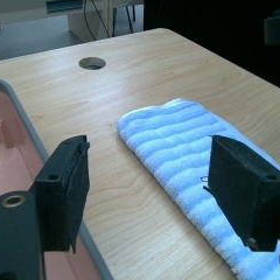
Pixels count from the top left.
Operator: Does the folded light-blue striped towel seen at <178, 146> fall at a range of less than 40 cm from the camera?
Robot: Yes.
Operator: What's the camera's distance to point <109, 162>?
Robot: About 29.4 cm.
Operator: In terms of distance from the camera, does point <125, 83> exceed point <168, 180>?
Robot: Yes.
